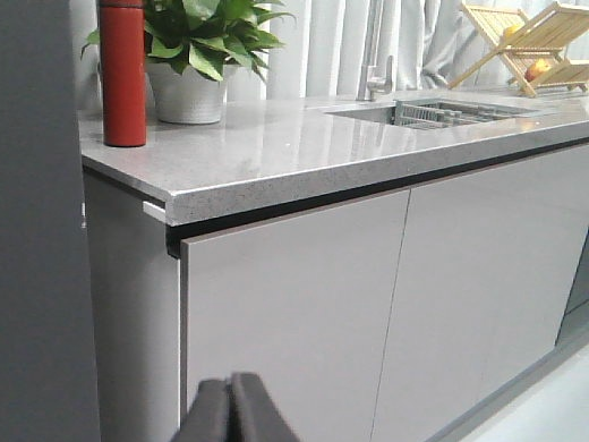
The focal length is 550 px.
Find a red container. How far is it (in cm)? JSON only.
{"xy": [129, 96], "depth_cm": 86.4}
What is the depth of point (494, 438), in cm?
162.4
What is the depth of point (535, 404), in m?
1.782
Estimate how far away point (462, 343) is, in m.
1.389
